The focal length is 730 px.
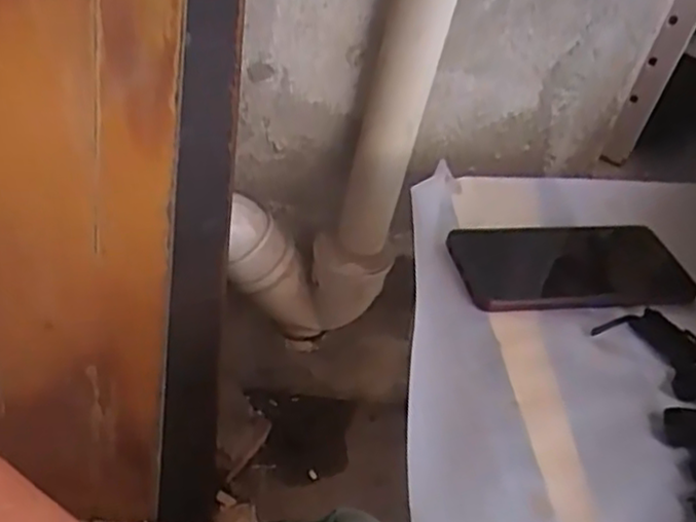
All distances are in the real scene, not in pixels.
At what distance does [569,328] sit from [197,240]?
0.35 m

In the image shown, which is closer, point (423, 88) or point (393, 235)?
point (423, 88)

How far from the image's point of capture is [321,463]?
0.93 meters

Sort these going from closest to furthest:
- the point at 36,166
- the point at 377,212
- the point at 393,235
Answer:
the point at 36,166 → the point at 377,212 → the point at 393,235

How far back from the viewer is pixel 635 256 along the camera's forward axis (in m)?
0.55

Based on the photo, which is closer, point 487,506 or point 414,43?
point 487,506

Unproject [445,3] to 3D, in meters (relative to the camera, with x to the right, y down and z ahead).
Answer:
(0.073, -0.195, 0.562)

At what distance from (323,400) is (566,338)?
55.5 cm

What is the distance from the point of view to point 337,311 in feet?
2.49

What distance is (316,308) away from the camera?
2.488 feet

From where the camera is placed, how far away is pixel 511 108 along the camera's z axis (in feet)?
2.22

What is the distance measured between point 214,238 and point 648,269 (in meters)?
0.37

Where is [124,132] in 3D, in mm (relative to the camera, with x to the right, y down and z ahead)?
(-183, -106, 585)

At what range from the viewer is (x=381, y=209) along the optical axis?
703 millimetres

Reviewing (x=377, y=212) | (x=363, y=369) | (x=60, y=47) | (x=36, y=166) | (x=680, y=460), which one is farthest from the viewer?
(x=363, y=369)

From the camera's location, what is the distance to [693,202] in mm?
626

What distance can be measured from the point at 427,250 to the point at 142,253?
0.27m

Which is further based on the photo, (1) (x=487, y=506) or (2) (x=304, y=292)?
(2) (x=304, y=292)

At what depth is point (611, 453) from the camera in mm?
420

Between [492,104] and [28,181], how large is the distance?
0.42 meters

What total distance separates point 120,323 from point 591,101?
0.47m

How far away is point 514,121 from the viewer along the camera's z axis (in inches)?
27.15

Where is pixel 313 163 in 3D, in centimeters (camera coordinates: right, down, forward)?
(-3.6, -9.8, 73.5)
